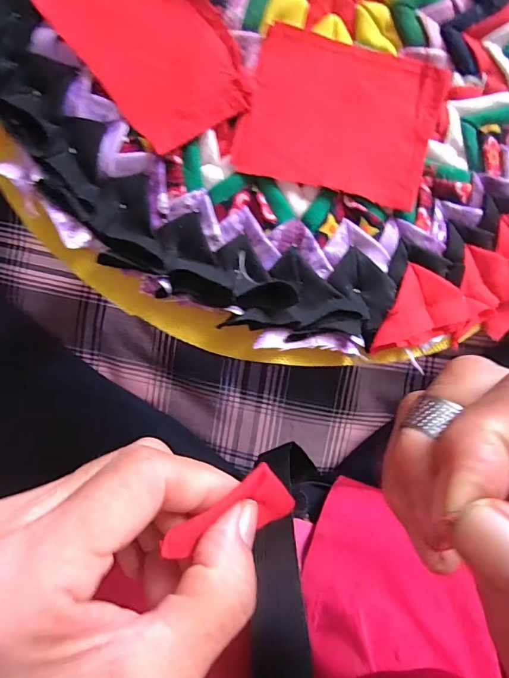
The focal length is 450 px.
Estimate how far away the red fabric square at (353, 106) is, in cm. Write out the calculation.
Opposite edges: (253, 79), (436, 128)
Real size ≈ 7.2 cm
Apparent size = √((436 - 253)² + (128 - 79)²) = 189 px
Depth = focal length × real size / apparent size = 450 × 7.2 / 189 = 17.1 cm
